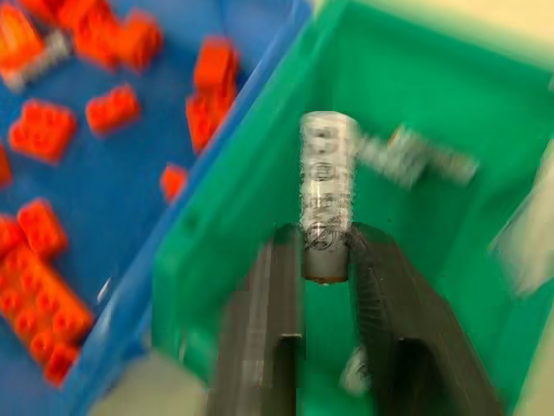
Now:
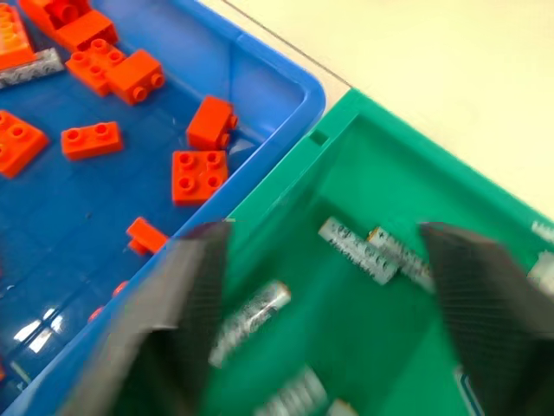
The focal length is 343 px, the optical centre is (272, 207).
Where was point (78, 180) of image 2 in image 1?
[109, 149]
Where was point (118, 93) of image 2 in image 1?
[124, 59]
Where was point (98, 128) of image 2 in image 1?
[114, 96]
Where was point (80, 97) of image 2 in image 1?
[92, 73]
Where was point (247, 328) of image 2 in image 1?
moved
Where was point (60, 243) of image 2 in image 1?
[108, 206]
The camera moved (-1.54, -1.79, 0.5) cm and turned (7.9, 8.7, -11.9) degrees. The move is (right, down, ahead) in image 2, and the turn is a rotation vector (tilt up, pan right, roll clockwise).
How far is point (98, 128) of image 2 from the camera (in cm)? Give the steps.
Match in image 1: (114, 96)
Lens distortion: small
With the camera's turn undone = (114, 96) rotated by (-7.9, -8.7, 11.9) degrees = (78, 103)
Disparity in y = 103 - 128 = -25 px
Pixels from centre = 103 - 207 = -104 px
Depth = (focal length * move down - pixels from centre * move ahead) / disparity = (343 * (-1.79) - (-104) * 0.5) / (-25) = (-613.97 - (-52)) / (-25) = -561.97 / (-25) = 22.5 cm
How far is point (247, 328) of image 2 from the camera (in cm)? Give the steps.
Match in image 1: it moved, so can't triangulate
Depth by eye ~ 18.3 cm
